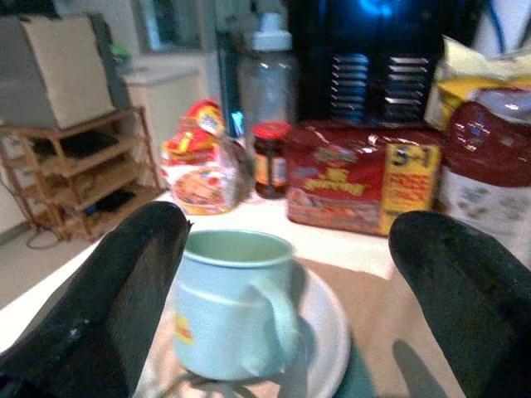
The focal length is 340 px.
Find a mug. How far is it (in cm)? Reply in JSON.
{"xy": [235, 332], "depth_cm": 19.9}
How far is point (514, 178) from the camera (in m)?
0.312
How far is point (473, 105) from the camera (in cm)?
34.2
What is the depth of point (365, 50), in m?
0.519
